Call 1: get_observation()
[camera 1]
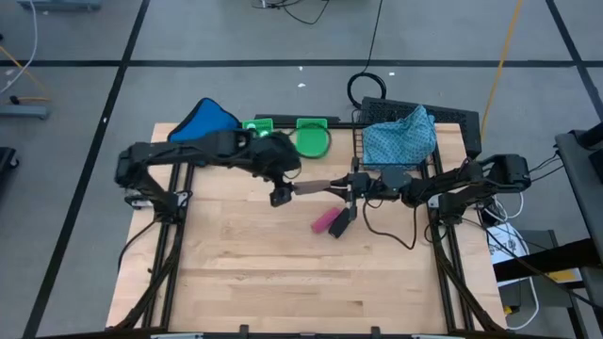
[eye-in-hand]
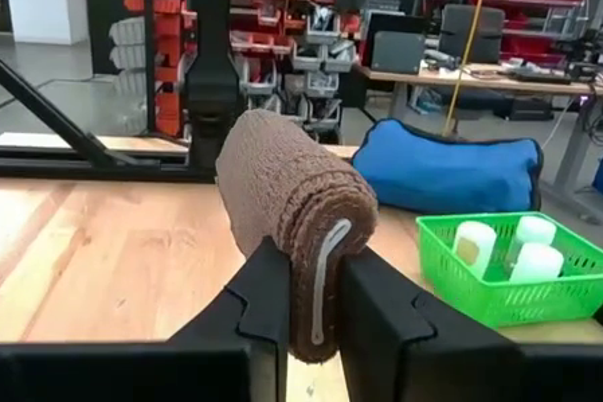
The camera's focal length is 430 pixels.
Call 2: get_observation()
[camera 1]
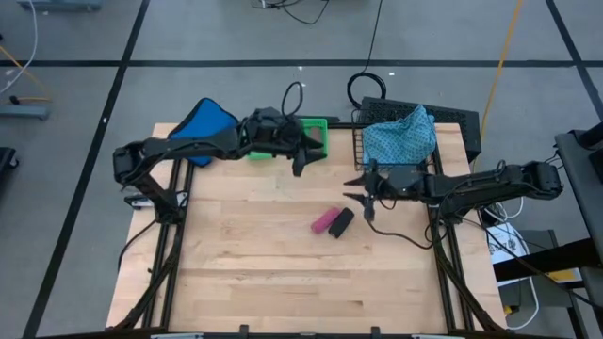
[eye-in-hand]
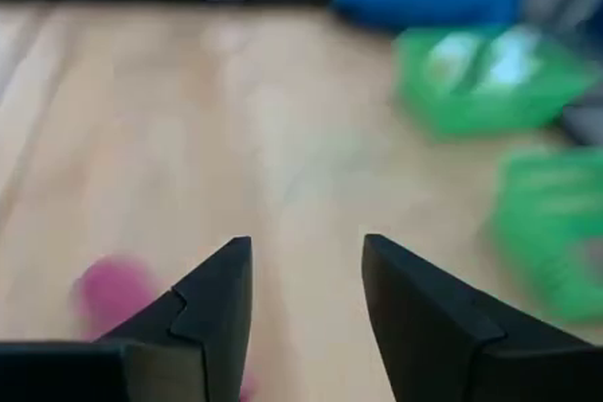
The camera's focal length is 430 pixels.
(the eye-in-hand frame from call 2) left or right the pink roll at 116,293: left
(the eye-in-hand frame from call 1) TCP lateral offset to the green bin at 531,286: 20.5 cm to the right
